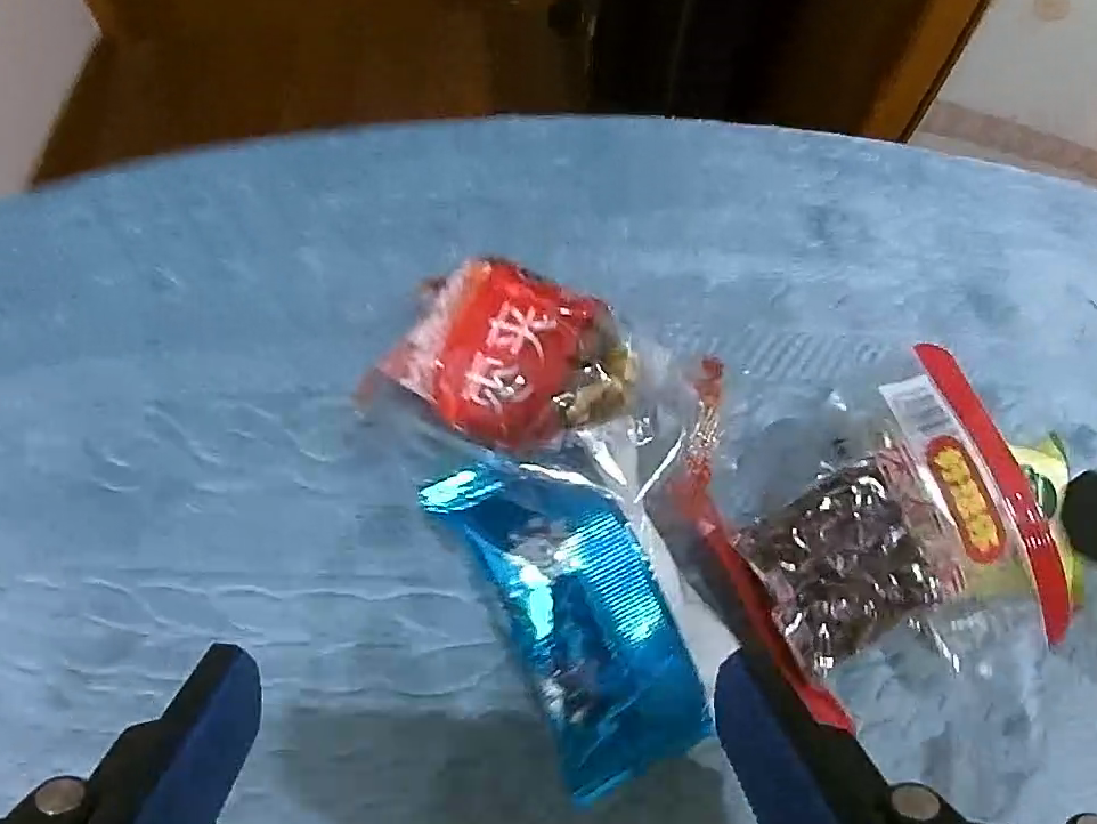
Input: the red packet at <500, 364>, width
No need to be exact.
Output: It's about 5 centimetres across.
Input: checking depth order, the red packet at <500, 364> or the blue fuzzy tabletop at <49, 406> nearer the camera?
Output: It's the red packet.
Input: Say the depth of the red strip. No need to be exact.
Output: The camera is 13 centimetres from the red strip.
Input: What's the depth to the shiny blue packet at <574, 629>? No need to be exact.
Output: It's 13 centimetres away.
